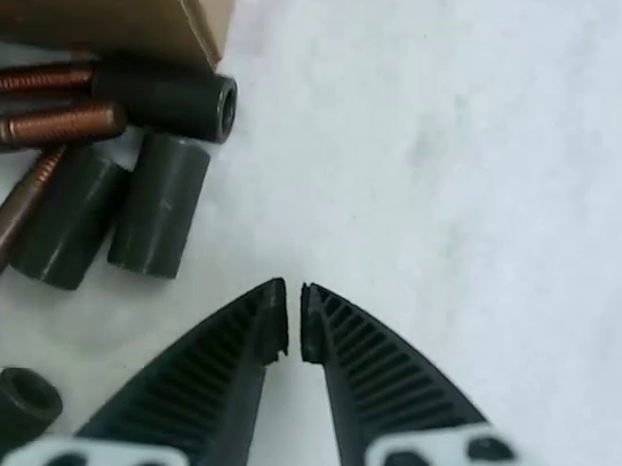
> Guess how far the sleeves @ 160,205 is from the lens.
About 12.7 cm
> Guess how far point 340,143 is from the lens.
About 14.8 cm
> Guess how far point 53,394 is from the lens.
About 14.0 cm
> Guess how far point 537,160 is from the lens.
About 14.5 cm
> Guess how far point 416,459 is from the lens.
About 7.6 cm
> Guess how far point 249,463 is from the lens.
About 14.0 cm
